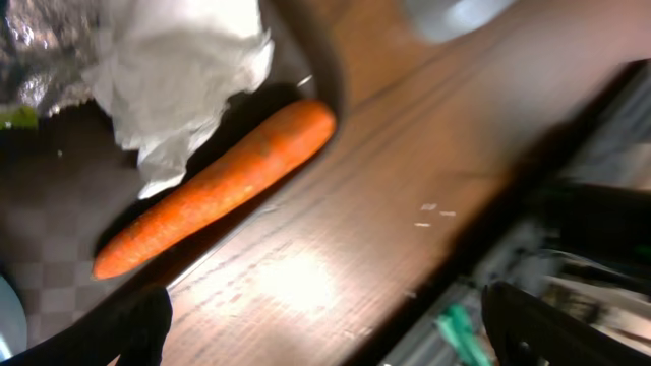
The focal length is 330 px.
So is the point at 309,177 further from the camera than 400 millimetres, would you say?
nope
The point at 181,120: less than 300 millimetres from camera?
yep
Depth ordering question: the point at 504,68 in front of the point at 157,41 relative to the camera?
nope
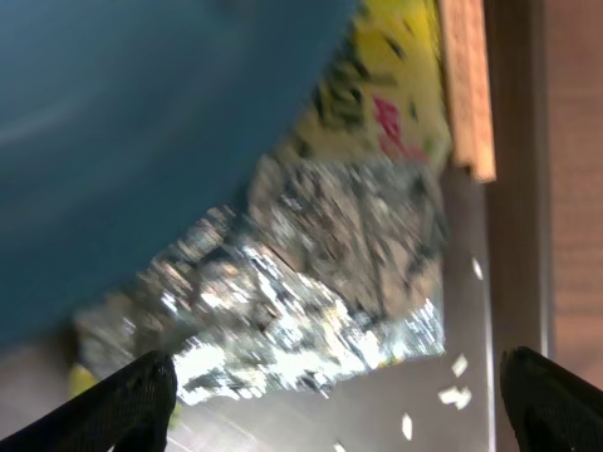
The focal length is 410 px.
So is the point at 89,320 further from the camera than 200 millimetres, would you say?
nope
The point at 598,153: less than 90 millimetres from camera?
nope
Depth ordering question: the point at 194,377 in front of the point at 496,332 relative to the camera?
yep
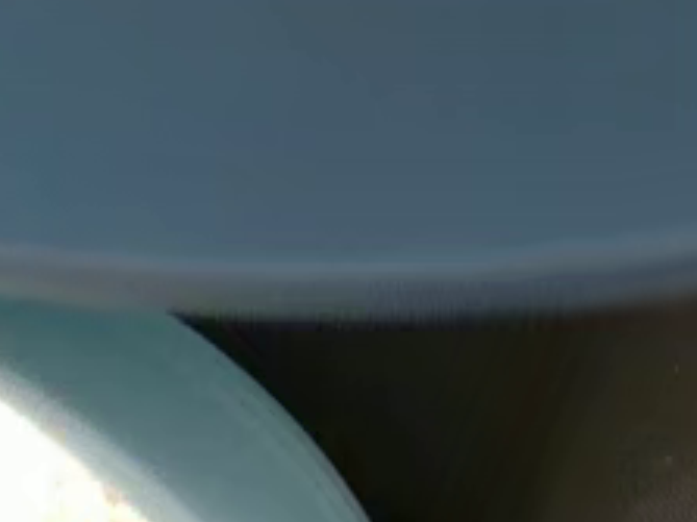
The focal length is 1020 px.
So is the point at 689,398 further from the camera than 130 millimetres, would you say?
nope
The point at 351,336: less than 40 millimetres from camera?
nope
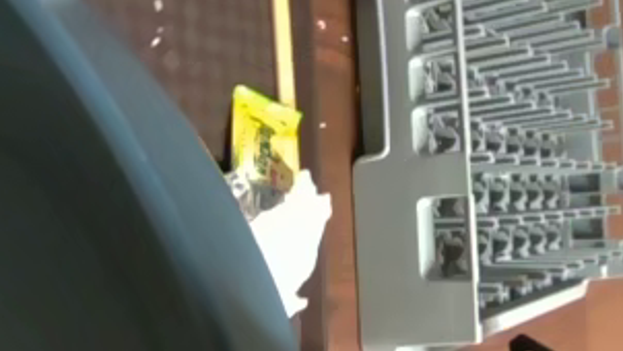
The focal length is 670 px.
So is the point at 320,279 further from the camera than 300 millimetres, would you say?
yep
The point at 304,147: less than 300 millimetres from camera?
nope
